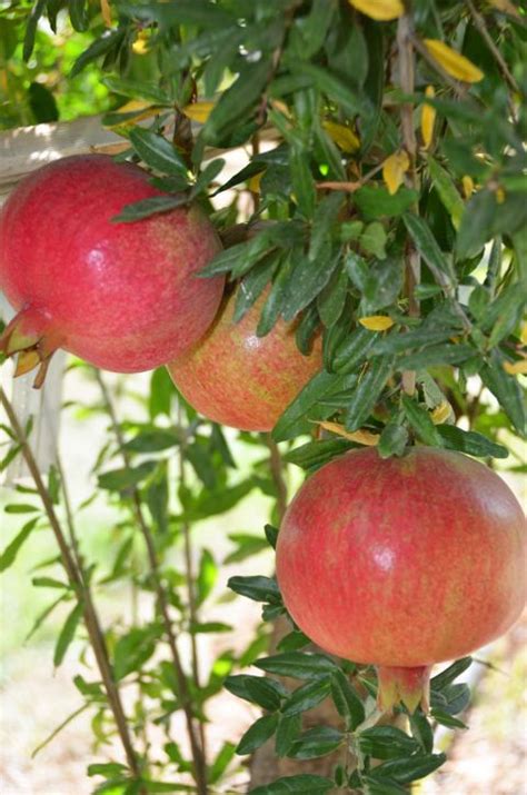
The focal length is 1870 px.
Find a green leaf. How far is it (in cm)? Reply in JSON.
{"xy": [310, 403], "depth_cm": 77.7}
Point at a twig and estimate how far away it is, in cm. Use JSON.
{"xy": [410, 148], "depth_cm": 70.0}
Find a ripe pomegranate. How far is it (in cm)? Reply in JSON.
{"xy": [244, 370], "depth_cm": 80.0}
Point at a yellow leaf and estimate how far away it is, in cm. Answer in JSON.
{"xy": [428, 118], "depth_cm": 70.0}
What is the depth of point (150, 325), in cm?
73.6
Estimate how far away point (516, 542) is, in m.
0.738
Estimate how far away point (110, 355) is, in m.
0.745
